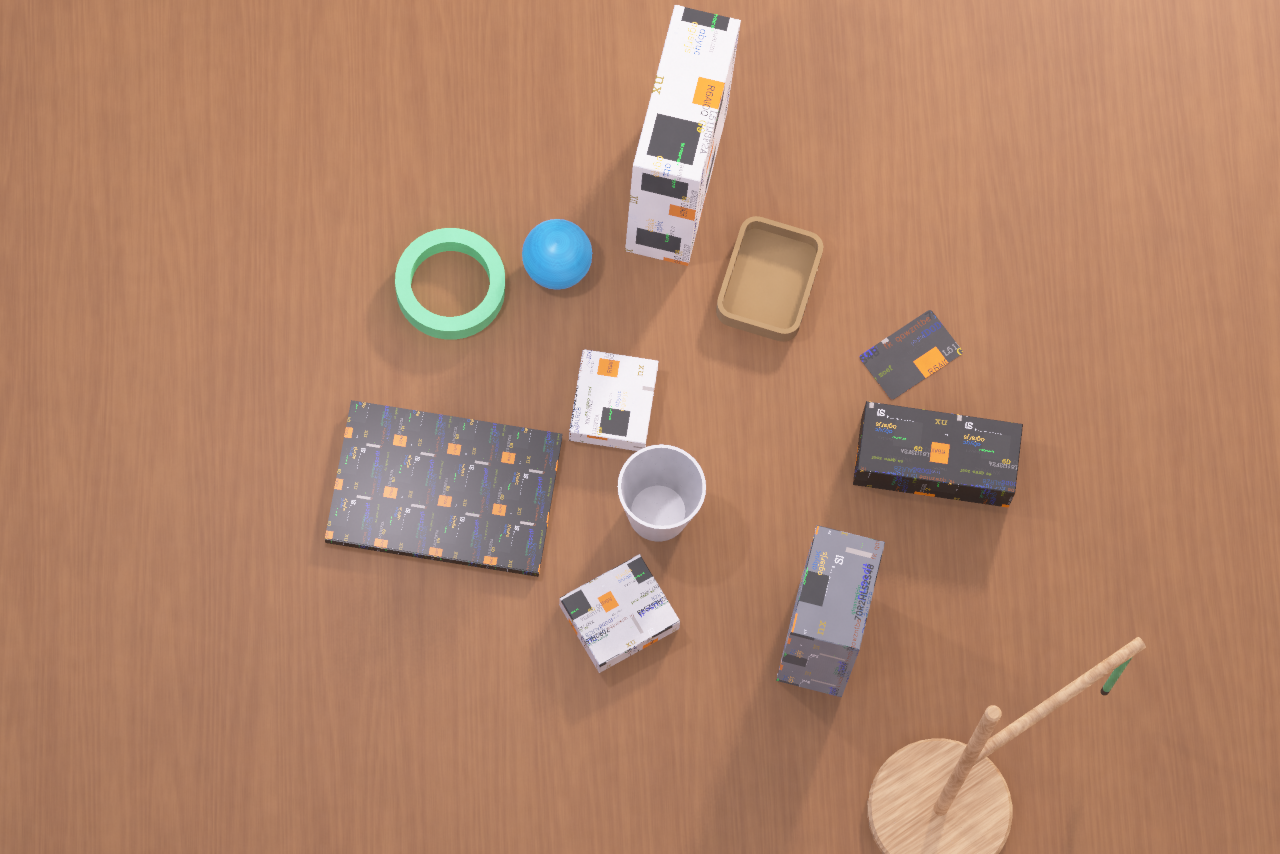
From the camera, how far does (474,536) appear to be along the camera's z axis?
10.922 feet

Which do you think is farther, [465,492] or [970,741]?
[465,492]

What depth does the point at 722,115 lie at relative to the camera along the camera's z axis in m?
3.39

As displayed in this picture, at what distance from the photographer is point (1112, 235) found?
3.46 meters

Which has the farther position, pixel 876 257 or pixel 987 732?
pixel 876 257

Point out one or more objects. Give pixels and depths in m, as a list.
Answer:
- box (830, 611): 3.152 m
- ball (557, 254): 3.364 m

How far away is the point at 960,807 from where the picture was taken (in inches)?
128.54

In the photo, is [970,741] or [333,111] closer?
[970,741]

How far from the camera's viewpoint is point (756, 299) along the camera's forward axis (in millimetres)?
3423

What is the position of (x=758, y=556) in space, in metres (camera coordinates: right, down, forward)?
(0.111, 0.121, 3.347)

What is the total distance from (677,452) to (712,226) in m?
0.27

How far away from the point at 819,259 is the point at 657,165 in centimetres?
25.4

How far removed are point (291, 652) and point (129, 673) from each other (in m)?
0.15

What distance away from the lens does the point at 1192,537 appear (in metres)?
3.37

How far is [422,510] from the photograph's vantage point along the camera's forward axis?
333.5 cm

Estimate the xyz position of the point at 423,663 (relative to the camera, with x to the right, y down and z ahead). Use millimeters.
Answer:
(-200, 218, 3303)

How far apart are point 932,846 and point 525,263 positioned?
2.189ft

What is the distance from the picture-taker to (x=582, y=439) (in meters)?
3.37
